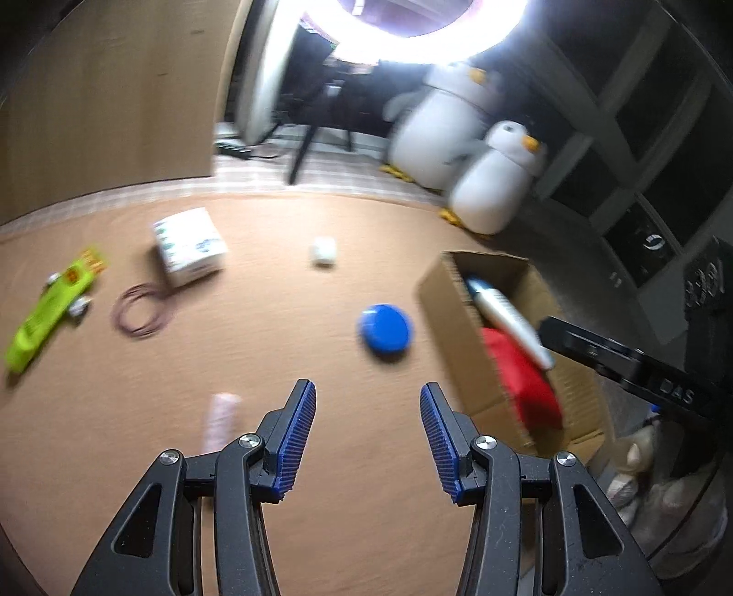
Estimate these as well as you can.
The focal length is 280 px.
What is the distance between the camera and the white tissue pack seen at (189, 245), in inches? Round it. 8
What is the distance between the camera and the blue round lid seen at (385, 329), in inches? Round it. 10
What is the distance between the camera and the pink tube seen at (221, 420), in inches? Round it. 6
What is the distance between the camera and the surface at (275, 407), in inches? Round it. 8
